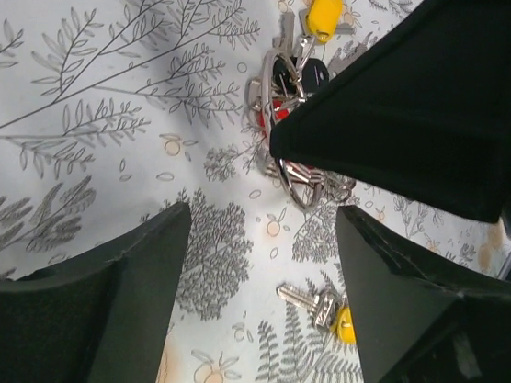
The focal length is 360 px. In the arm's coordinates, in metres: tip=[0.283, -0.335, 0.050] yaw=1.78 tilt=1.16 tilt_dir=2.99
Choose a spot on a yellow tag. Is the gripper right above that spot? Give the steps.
Yellow tag: at (324, 14)
Going straight down, the gripper lands at: (214, 215)
Gap right in the picture: about 0.069 m
Gap up in the picture: about 0.131 m
Picture right, in the arm's axes = (cos(yaw), sin(yaw)) = (cos(1.78), sin(1.78)) = (-0.208, 0.978)
Picture up, in the arm's axes = (-sin(yaw), cos(yaw)) = (-0.978, -0.208)
Move = gap right * picture right + gap up * picture up = 0.069 * (-0.208, 0.978) + 0.131 * (-0.978, -0.208) = (-0.142, 0.040) m
Target = tip + move = (0.283, -0.335) + (-0.142, 0.040) = (0.141, -0.295) m
Distance to move = sqrt((-0.142)^2 + 0.040^2) = 0.148 m
Lined up (within 0.02 m)? 0.148 >= 0.02, so no
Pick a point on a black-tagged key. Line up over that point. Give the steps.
Black-tagged key: at (316, 75)
Going straight down, the gripper lands at: (214, 215)
Gap right in the picture: about 0.067 m
Gap up in the picture: about 0.090 m
Picture right, in the arm's axes = (cos(yaw), sin(yaw)) = (cos(1.78), sin(1.78)) = (-0.208, 0.978)
Picture up, in the arm's axes = (-sin(yaw), cos(yaw)) = (-0.978, -0.208)
Move = gap right * picture right + gap up * picture up = 0.067 * (-0.208, 0.978) + 0.090 * (-0.978, -0.208) = (-0.102, 0.047) m
Target = tip + move = (0.283, -0.335) + (-0.102, 0.047) = (0.181, -0.288) m
Distance to move = sqrt((-0.102)^2 + 0.047^2) = 0.112 m
Lined up to begin with (within 0.02 m)? 0.112 >= 0.02, so no
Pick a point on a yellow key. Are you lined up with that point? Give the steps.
Yellow key: at (343, 328)
Going straight down, the gripper lands at: (214, 215)
Gap right in the picture: about 0.089 m
Gap up in the picture: about -0.067 m
Picture right, in the arm's axes = (cos(yaw), sin(yaw)) = (cos(1.78), sin(1.78)) = (-0.208, 0.978)
Picture up, in the arm's axes = (-sin(yaw), cos(yaw)) = (-0.978, -0.208)
Move = gap right * picture right + gap up * picture up = 0.089 * (-0.208, 0.978) + (-0.067) * (-0.978, -0.208) = (0.047, 0.101) m
Target = tip + move = (0.283, -0.335) + (0.047, 0.101) = (0.330, -0.234) m
Distance to move = sqrt(0.047^2 + 0.101^2) = 0.111 m
Lined up (within 0.02 m)? 0.111 >= 0.02, so no
